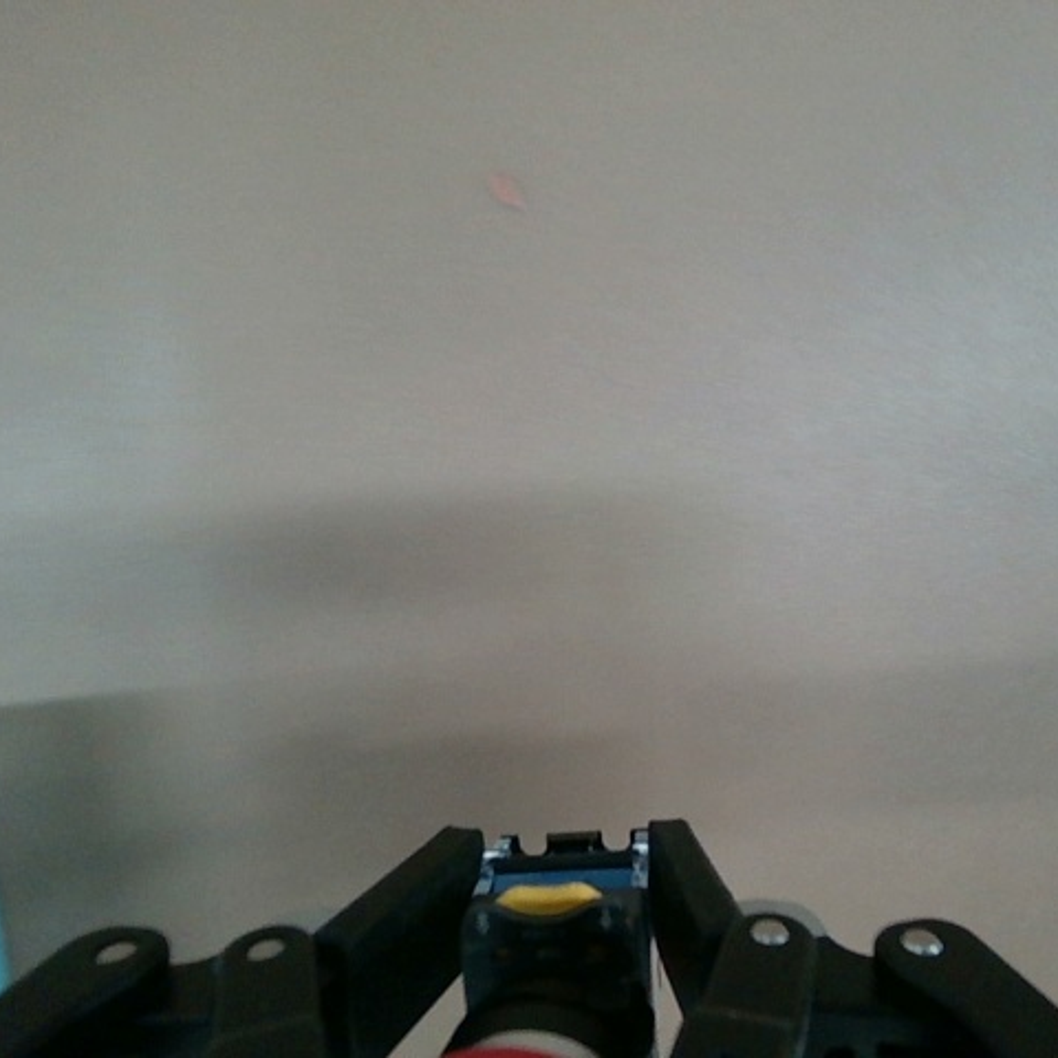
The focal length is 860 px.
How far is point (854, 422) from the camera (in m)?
0.26
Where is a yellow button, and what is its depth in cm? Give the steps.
Pixel: (565, 898)
Opposite edges: (499, 904), (600, 896)
Size in the image = sqrt((600 - 499)^2 + (904 - 896)^2) = 101 px
Physical size ≈ 1.4 cm
Depth = focal length * physical size / size in the image = 860 * 1.4 / 101 = 11.9 cm
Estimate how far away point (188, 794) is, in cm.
27.1
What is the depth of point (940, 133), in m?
0.25
